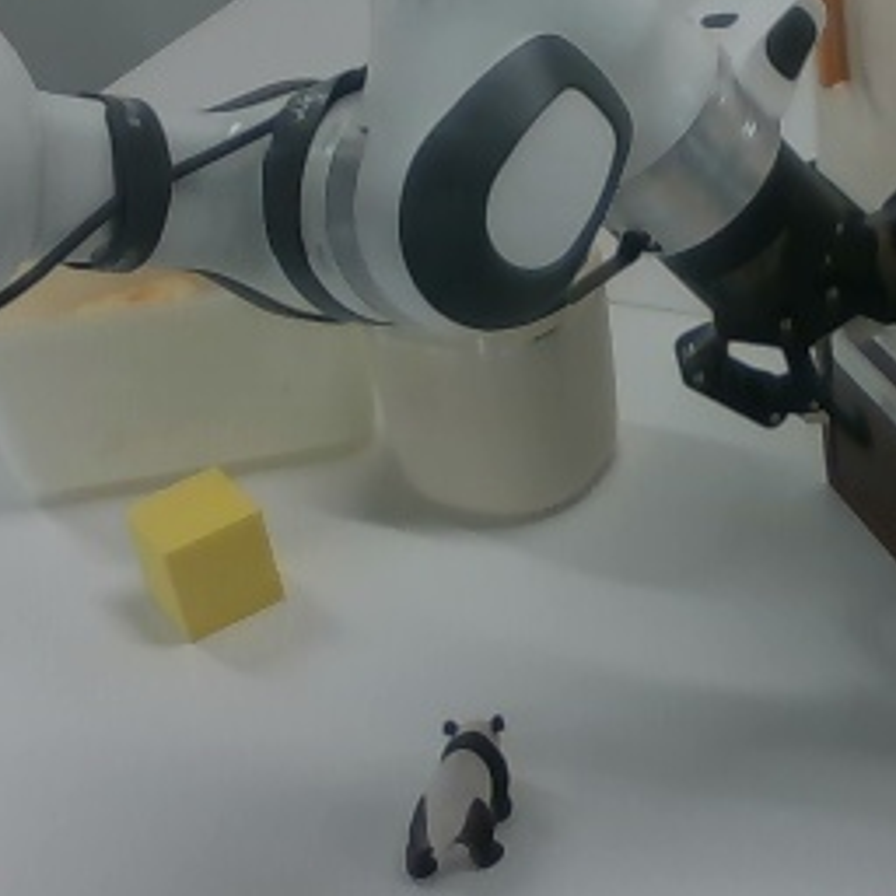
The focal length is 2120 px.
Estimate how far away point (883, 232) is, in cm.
93.3
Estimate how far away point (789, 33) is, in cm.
88.4
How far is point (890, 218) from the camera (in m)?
0.930
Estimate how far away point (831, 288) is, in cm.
93.1
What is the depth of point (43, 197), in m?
0.667
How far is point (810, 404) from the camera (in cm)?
98.5
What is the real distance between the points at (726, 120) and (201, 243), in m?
0.214
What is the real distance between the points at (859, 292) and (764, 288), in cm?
5.5
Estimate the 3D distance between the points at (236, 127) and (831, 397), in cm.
31.5
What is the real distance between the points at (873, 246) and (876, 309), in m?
0.032
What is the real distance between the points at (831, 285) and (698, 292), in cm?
6.1
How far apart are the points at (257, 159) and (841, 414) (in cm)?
31.4
